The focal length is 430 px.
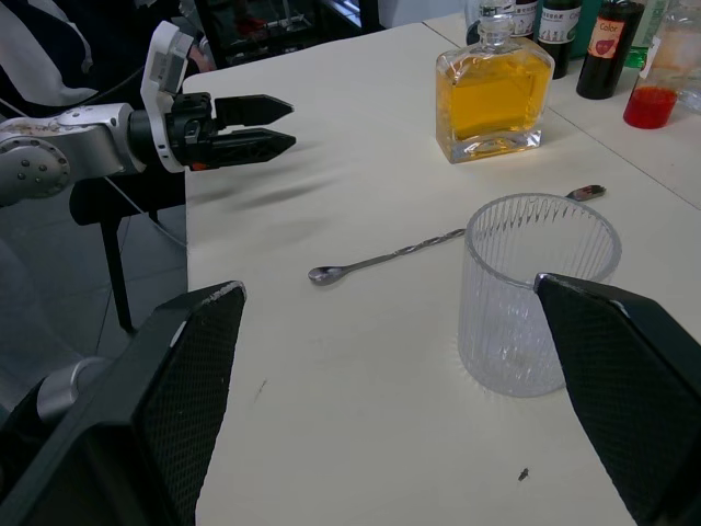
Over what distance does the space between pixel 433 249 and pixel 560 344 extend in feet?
0.797

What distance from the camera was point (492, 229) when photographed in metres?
0.233

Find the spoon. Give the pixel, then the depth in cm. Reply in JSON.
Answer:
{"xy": [328, 275], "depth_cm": 32.7}

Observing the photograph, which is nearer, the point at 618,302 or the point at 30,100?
the point at 618,302

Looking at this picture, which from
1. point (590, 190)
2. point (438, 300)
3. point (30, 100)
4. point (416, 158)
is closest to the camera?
point (438, 300)

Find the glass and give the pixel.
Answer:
(506, 329)

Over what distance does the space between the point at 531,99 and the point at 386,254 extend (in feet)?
0.647

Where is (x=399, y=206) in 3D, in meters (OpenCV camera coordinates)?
(0.042, -0.046, 0.379)

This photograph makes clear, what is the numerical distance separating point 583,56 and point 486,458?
0.509 metres

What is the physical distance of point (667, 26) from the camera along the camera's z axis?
37.3 centimetres

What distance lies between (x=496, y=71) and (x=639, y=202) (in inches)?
6.24

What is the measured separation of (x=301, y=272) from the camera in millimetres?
334

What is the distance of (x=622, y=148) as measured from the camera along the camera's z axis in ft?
1.314

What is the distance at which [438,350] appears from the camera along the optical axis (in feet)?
0.903

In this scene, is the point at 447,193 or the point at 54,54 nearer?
the point at 447,193

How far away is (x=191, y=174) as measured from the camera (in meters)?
0.446

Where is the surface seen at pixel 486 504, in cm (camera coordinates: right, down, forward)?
(6.6, 12.0, 20.9)

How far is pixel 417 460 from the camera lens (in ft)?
0.747

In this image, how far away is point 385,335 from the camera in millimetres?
286
